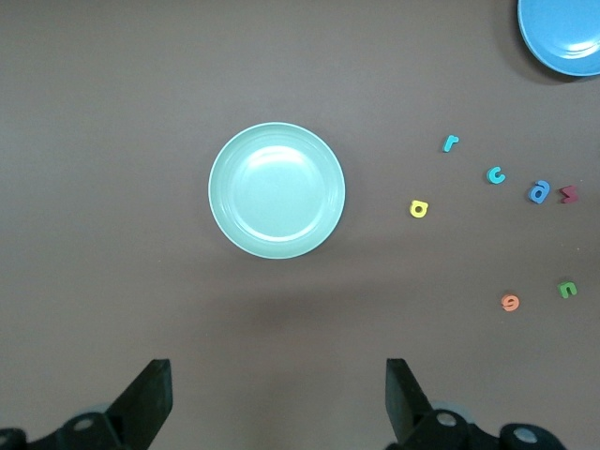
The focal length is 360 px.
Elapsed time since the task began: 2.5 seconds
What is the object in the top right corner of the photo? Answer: It is a blue plate, only partly in view.
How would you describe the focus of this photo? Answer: Generally sharp and clear.
Say the depth of the spot at 472,192. Answer in centimetres. Answer: ~55.9cm
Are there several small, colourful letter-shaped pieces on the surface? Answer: Yes, several small, colourful letter-shaped pieces are scattered on the surface.
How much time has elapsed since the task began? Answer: 2.5 seconds
I want to know how far the spot at 359,172 is from the camera. Answer in centimetres. Answer: ~55.0cm
How much distance separates the camera from the green plate at 277,190 (centimetres)? Answer: ~54.5cm
